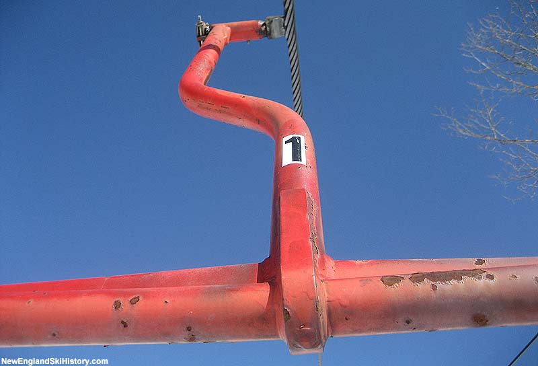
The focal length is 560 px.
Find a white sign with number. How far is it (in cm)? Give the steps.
Position in the image: (293, 150)
Endpoints: (293, 134), (294, 163)
Span in pixels = sqrt((294 - 293)**2 + (163 - 134)**2) = 29 px
True span ~ 5.5 cm
Depth = focal length * true span / span in pixels = 560 * 5.5 / 29 = 106.2 cm
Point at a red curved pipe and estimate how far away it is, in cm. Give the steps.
Position in the image: (289, 190)
Endpoints: (222, 23), (321, 349)
Span in pixels = sqrt((321 - 222)**2 + (349 - 23)**2) = 341 px
True span ~ 50.3 cm
Depth = focal length * true span / span in pixels = 560 * 50.3 / 341 = 82.6 cm
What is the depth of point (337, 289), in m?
0.696
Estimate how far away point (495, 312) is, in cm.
65.1
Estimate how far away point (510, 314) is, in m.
0.650
